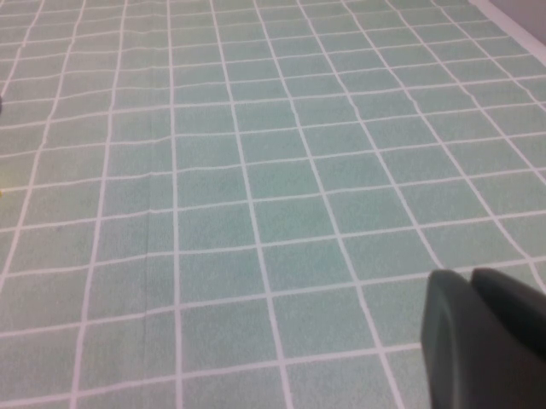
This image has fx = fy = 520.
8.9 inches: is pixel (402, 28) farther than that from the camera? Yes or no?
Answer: Yes.
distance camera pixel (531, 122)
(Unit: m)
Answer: About 0.410 meters from the camera.
